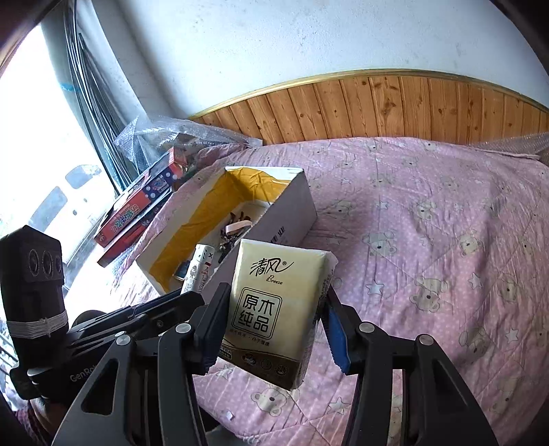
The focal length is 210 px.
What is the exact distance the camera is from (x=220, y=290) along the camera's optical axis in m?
0.107

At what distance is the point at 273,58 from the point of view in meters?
0.518

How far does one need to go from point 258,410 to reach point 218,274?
202mm

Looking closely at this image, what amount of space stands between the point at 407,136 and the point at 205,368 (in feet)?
2.404

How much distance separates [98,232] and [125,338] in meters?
0.861

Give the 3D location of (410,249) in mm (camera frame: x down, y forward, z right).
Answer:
(29, 304, 230)

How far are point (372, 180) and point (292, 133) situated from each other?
1.348 ft

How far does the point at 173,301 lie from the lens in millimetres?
132

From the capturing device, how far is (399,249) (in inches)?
12.35

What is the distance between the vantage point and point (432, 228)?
31.0cm

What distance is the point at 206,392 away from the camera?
0.824ft

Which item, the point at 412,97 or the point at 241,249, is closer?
the point at 241,249

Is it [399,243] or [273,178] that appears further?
[273,178]

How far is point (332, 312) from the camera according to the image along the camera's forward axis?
0.090 m

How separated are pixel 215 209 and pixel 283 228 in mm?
225

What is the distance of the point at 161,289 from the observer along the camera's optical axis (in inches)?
11.53

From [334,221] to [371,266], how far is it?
0.130 metres

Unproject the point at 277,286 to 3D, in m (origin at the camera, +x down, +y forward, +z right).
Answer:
(0.027, 0.101, 0.001)

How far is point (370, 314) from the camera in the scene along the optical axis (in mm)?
263

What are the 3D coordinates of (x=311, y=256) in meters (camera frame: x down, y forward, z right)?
(0.012, 0.102, 0.018)

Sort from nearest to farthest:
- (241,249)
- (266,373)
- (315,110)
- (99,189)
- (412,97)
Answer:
(266,373) → (241,249) → (412,97) → (315,110) → (99,189)

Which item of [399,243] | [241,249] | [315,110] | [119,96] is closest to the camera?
[241,249]

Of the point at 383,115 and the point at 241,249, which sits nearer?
the point at 241,249
